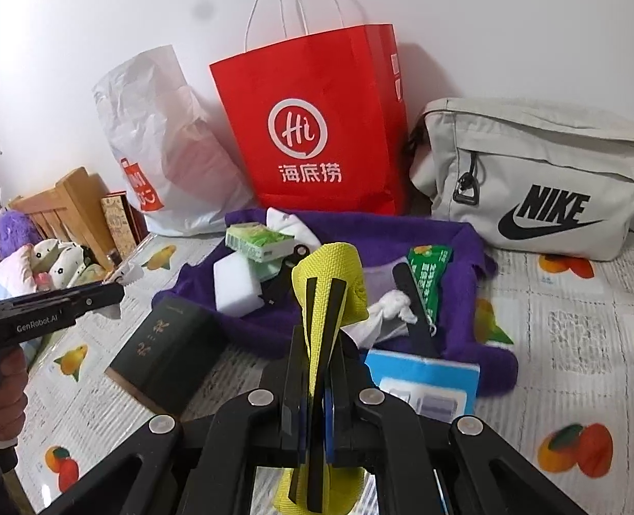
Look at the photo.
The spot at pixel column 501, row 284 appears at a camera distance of 13 inches.
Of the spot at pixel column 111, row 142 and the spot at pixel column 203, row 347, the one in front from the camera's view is the spot at pixel column 203, row 347.
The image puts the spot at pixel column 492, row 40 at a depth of 12 inches.
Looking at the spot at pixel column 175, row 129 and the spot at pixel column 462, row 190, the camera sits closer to the spot at pixel column 462, row 190.
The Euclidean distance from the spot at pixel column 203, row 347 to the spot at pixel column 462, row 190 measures 13 inches.
